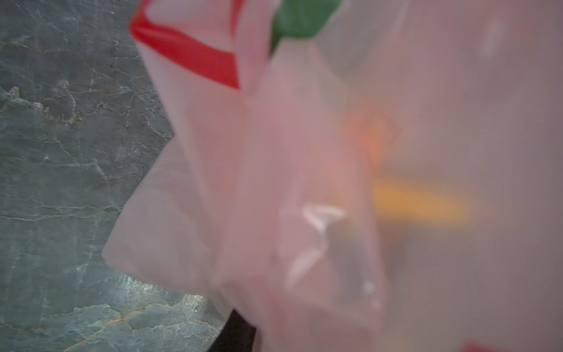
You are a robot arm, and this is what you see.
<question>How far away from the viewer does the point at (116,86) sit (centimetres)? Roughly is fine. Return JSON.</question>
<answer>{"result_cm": 14}</answer>
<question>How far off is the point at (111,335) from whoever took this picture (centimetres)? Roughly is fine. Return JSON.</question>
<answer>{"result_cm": 13}</answer>
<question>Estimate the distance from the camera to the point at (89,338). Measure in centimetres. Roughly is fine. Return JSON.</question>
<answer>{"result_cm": 13}</answer>
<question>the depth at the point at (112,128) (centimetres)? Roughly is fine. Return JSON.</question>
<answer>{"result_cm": 14}</answer>
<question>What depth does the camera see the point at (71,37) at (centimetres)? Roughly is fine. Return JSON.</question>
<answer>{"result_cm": 13}</answer>
